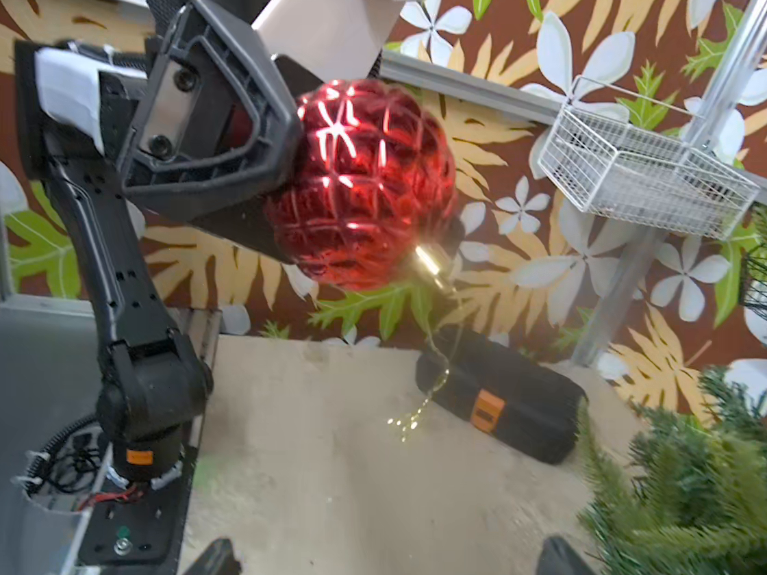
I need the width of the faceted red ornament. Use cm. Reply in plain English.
The faceted red ornament is approximately 4.4 cm in width.
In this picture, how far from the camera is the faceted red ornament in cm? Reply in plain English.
The camera is separated from the faceted red ornament by 11.2 cm.
